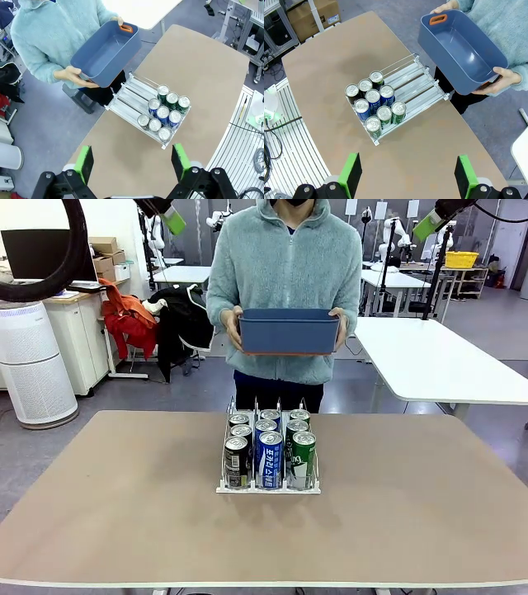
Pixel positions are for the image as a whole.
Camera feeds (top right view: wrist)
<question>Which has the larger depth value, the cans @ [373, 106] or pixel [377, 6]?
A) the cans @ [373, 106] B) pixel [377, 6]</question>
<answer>B</answer>
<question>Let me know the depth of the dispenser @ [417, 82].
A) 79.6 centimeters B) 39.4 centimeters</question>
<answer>A</answer>
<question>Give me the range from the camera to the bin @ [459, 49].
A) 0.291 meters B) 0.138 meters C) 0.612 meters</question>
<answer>C</answer>
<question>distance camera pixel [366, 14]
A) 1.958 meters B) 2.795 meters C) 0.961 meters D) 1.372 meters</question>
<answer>C</answer>
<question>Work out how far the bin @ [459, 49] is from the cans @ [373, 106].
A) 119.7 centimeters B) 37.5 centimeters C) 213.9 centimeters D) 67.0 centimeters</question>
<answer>B</answer>
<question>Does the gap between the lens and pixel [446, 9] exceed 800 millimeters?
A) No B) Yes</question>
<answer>A</answer>
